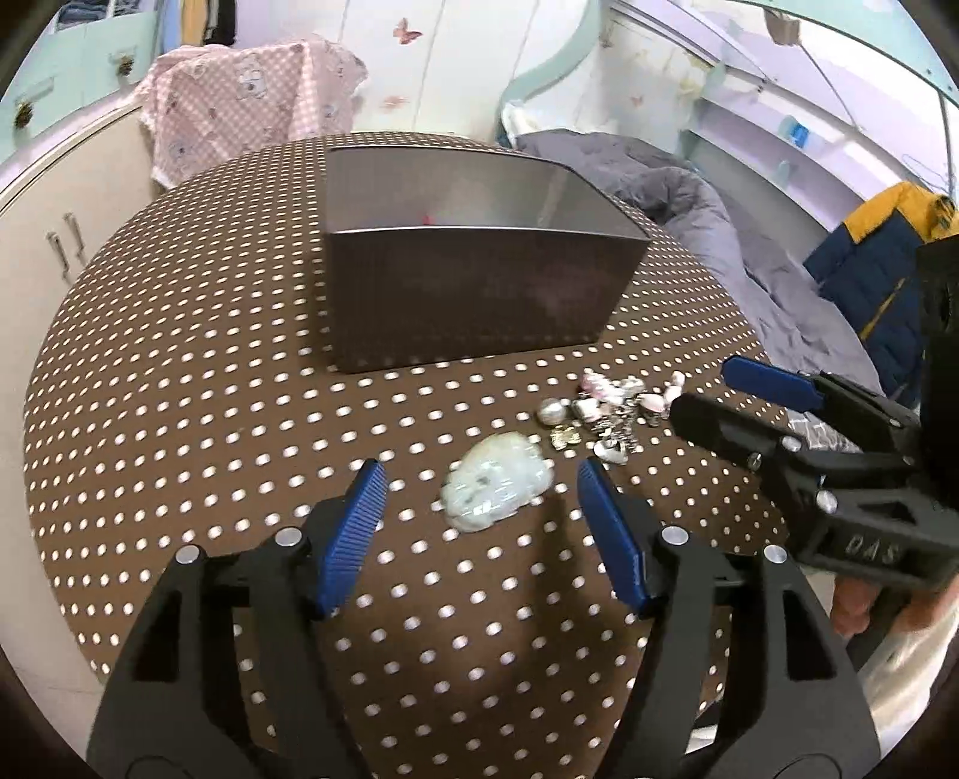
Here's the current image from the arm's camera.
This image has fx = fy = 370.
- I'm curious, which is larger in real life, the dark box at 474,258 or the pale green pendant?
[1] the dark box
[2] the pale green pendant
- 1
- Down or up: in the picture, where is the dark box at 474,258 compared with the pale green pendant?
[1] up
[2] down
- 1
